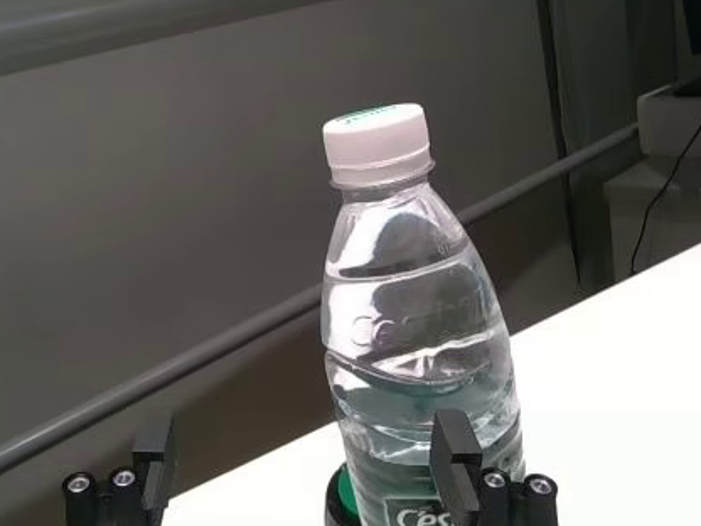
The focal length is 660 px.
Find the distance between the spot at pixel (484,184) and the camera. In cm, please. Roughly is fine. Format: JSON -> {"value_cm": 123}
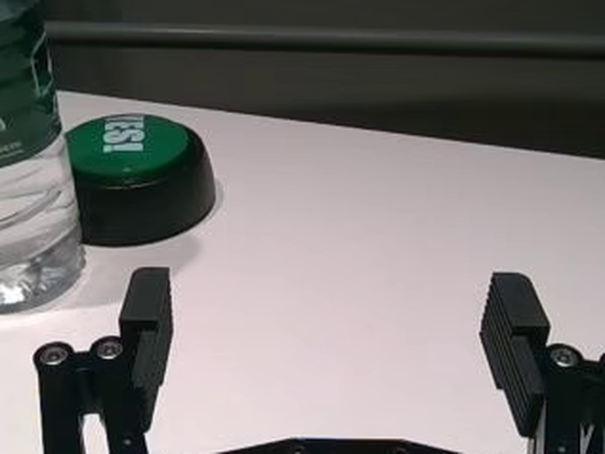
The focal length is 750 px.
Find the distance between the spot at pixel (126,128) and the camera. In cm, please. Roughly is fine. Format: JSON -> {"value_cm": 36}
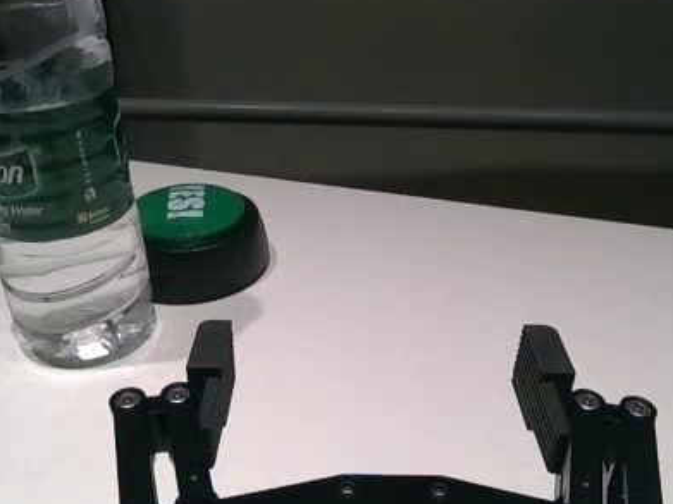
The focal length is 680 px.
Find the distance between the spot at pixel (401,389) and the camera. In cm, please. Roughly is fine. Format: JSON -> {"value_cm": 29}
